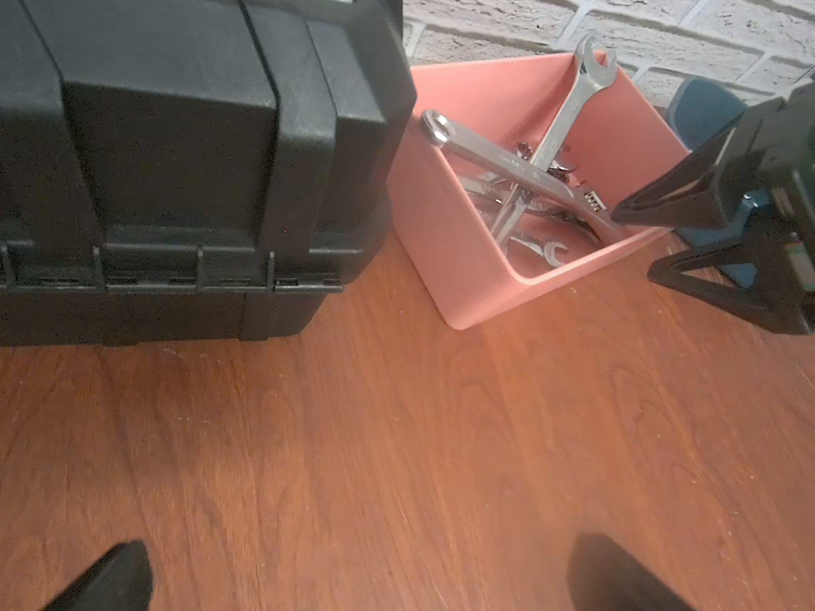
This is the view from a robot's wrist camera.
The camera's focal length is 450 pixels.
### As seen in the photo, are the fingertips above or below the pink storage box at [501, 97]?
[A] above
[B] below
B

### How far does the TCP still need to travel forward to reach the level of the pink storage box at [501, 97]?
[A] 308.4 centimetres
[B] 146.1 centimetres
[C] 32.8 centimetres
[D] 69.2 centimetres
C

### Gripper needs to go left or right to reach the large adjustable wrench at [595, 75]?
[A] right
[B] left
A

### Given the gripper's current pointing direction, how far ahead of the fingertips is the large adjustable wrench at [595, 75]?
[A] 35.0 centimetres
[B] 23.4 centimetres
A

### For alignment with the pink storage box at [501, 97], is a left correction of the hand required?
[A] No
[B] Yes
A

